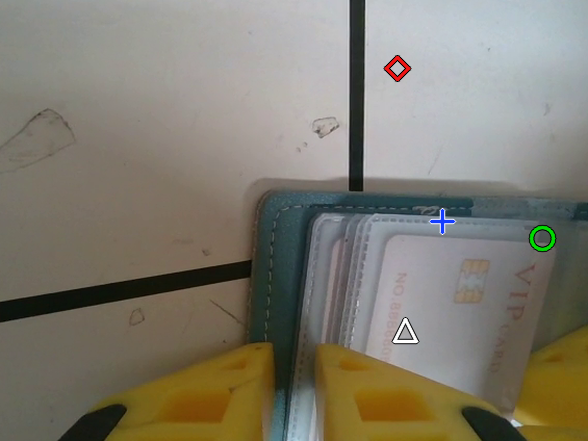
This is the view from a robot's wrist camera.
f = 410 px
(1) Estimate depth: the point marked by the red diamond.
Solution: 3.7in.
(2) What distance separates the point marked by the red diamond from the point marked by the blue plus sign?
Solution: 1.4in.
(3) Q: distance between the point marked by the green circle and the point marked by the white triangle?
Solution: 1.9in.
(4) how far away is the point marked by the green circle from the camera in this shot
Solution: 4.4in.
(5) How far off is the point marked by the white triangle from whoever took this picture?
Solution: 3.8in.
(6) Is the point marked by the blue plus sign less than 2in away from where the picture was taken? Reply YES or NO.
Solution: NO.
